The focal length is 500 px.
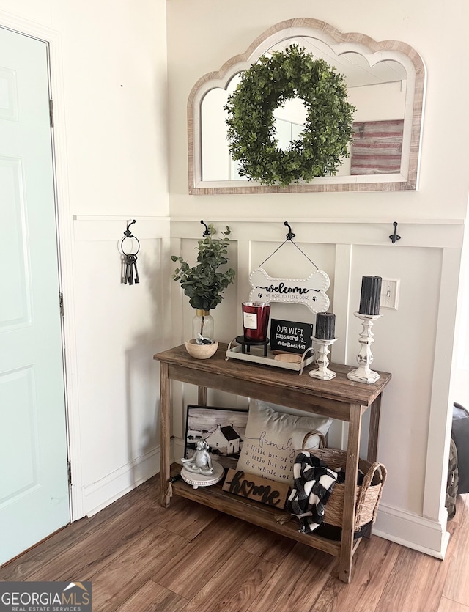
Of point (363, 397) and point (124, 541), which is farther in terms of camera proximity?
point (124, 541)

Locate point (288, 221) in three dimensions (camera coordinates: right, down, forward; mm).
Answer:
(241, -377, 2227)

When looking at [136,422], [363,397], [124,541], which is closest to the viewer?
[363,397]

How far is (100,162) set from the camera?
221 cm

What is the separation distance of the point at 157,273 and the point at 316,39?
130cm

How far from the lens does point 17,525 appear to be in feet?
6.66

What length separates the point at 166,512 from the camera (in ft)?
7.78

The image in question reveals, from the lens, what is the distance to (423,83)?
1.86 metres

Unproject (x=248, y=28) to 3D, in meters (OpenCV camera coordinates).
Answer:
(0.06, -1.22, 2.20)

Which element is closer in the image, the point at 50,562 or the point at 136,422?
the point at 50,562

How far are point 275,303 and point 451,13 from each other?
132 cm

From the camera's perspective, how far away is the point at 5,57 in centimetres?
178

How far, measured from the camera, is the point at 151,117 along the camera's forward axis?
2.43 metres

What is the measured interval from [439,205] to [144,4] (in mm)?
1628

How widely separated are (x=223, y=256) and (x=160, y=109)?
805mm

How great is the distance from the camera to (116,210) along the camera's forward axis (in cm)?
231

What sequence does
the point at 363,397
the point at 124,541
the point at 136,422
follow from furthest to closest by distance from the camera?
the point at 136,422, the point at 124,541, the point at 363,397

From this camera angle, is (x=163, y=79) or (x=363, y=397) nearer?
(x=363, y=397)

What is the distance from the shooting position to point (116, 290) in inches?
93.0

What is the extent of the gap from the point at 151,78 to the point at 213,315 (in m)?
1.20

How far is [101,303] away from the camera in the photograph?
2291mm

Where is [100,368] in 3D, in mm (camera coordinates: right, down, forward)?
(-627, 291, 2324)

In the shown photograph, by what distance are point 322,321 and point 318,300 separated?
0.20m
